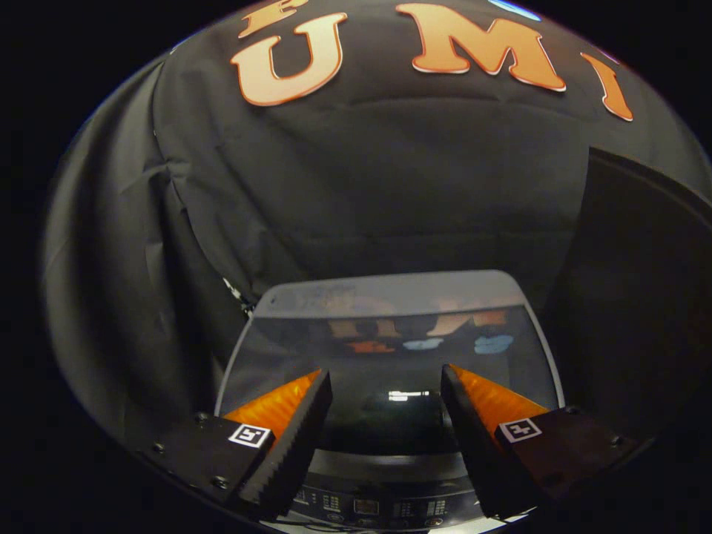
Give me the range from the camera to the surface at column 252, row 277.
[1] 8.9 inches
[2] 16.2 inches
[3] 4.9 inches
[4] 29.3 inches
Answer: [4] 29.3 inches
Give me the range from the camera to the surface at column 302, row 177.
[1] 35.0 inches
[2] 21.7 inches
Answer: [2] 21.7 inches
Give me the range from the camera to the surface at column 525, row 284.
[1] 10.6 inches
[2] 22.6 inches
Answer: [2] 22.6 inches
Give me the range from the camera to the surface at column 254, row 202.
[1] 37.1 inches
[2] 16.6 inches
[3] 24.8 inches
Answer: [3] 24.8 inches
Give me the range from the camera to the surface at column 210, row 139.
[1] 19.5 inches
[2] 35.5 inches
[3] 10.7 inches
Answer: [1] 19.5 inches
Give me the range from the camera to the surface at column 564, row 244.
[1] 18.3 inches
[2] 8.5 inches
[3] 3.9 inches
[4] 39.7 inches
Answer: [1] 18.3 inches
The surface at column 188, row 282 — depth?
[1] 12.7 inches
[2] 7.1 inches
[3] 40.9 inches
[4] 22.8 inches
Answer: [4] 22.8 inches
